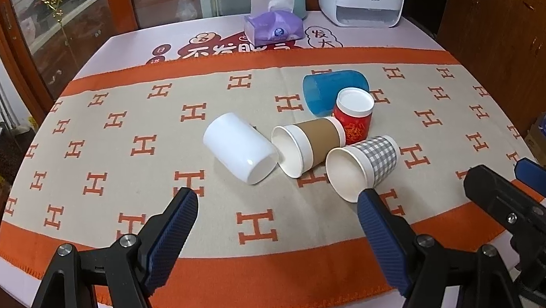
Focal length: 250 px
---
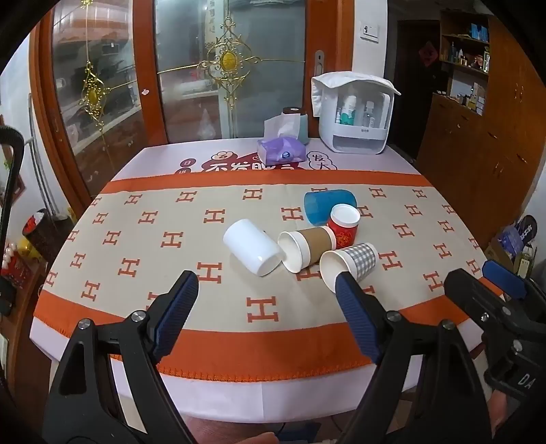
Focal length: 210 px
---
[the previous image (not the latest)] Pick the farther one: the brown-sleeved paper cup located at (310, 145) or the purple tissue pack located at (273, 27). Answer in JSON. {"result": "purple tissue pack"}
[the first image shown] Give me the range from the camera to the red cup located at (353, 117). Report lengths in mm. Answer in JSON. {"result_mm": 321}
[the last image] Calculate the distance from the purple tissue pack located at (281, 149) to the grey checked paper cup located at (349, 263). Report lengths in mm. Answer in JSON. {"result_mm": 439}
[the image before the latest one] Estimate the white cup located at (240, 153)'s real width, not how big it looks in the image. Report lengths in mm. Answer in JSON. {"result_mm": 64}
